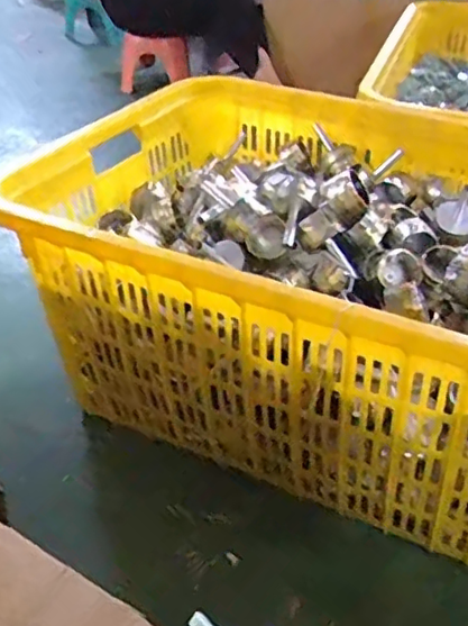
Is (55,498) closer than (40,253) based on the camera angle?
No

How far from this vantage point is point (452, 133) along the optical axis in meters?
1.147

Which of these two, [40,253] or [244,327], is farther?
[40,253]

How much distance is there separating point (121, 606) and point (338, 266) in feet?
1.701

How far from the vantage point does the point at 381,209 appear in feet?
3.480

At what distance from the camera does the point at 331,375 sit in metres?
0.785

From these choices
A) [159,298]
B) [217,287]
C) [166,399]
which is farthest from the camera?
[166,399]

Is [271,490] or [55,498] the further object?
[55,498]

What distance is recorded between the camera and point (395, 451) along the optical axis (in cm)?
81.6

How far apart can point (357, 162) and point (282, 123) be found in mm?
171

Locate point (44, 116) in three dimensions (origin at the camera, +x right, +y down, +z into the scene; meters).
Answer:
(-0.680, -0.712, 2.540)

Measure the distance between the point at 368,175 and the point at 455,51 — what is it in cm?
97.4

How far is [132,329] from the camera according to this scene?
935 millimetres

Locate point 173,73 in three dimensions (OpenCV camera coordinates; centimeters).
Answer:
(-22.4, -90.1, 258.5)

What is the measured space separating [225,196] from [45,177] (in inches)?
10.08

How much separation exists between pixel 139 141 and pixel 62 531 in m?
0.694

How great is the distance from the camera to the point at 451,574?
914 mm

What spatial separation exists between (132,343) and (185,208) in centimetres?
26.4

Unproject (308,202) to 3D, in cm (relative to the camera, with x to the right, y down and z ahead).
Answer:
(10.3, -15.2, 92.7)

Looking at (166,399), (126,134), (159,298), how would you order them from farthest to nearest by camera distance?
(126,134) → (166,399) → (159,298)

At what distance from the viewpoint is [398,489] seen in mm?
858

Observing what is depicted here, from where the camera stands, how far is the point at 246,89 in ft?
4.204

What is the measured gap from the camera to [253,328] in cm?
80.1
